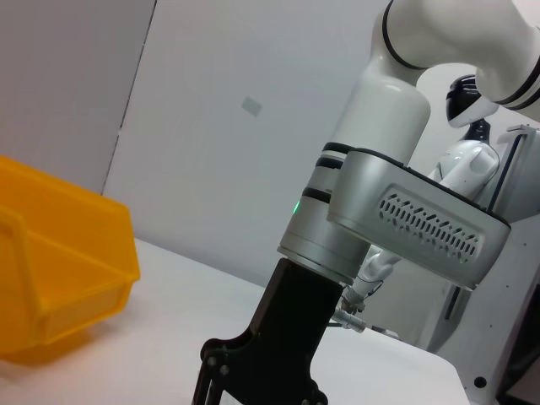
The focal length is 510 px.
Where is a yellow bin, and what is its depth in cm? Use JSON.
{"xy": [58, 279], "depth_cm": 51.5}
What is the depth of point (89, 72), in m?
0.72
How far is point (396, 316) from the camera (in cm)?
255.4
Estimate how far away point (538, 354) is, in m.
2.60
